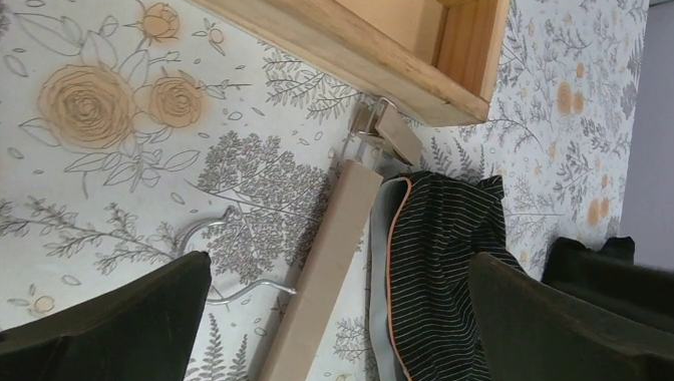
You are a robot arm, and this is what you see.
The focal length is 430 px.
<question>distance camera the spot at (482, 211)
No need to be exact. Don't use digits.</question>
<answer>three hundred seventy millimetres</answer>
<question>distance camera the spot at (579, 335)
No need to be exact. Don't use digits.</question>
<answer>seventy-eight millimetres</answer>
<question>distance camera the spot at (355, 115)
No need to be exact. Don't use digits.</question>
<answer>three hundred ten millimetres</answer>
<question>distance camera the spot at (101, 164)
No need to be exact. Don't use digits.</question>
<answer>two hundred eleven millimetres</answer>
